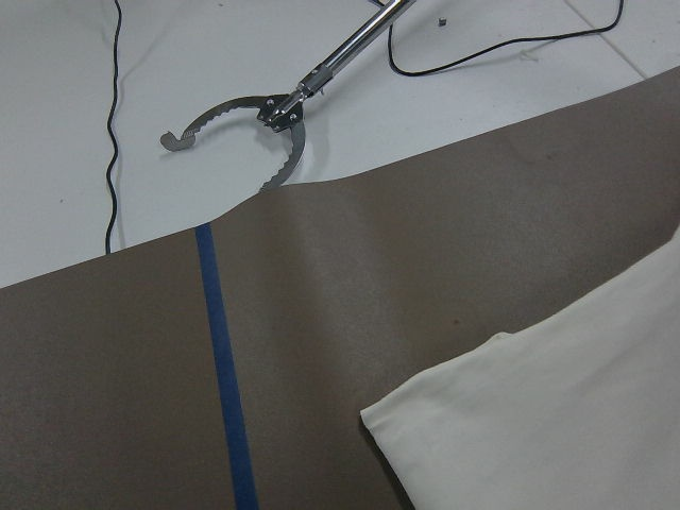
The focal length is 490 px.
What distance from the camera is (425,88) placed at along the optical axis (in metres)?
0.504

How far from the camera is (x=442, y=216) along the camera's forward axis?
290 mm

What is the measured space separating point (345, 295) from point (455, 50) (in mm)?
376

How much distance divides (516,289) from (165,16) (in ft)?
2.016

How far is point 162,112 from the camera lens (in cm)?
54.9

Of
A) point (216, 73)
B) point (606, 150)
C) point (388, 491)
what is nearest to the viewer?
point (388, 491)

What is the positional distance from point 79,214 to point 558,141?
16.94 inches

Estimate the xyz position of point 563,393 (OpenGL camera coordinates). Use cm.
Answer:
(10.2, -6.2, -22.7)

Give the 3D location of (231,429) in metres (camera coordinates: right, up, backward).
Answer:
(-0.053, -0.084, -0.241)

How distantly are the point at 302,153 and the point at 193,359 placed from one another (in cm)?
25.7

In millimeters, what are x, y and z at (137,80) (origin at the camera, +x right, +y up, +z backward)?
(-242, 212, -588)

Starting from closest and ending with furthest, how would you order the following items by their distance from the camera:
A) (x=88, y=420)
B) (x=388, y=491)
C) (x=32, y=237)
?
(x=388, y=491) < (x=88, y=420) < (x=32, y=237)

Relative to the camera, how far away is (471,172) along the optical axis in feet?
0.994

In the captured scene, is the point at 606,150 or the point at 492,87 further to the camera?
the point at 492,87

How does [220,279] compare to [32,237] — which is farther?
[32,237]

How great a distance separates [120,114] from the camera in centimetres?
55.8

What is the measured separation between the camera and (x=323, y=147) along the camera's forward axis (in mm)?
482

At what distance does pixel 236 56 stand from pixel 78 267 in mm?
368

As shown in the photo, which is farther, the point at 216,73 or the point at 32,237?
the point at 216,73

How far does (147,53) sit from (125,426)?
0.516 m

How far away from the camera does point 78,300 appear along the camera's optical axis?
296 millimetres

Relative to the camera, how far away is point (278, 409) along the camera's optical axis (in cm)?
24.3

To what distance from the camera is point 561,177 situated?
0.955 ft
